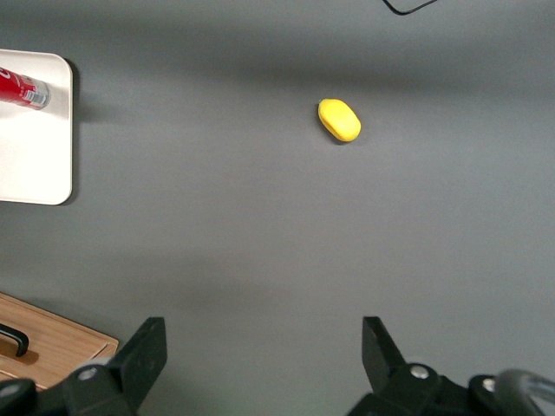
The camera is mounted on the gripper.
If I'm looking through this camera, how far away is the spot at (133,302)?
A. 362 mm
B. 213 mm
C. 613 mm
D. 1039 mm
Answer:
C
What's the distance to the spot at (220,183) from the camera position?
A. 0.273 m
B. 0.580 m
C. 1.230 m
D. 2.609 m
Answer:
B
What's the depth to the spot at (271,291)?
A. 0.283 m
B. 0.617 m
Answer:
B
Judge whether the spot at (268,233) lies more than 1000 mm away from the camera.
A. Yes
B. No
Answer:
B
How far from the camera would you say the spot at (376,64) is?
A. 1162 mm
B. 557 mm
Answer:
B
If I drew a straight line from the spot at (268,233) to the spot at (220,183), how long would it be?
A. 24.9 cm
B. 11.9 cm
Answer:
B
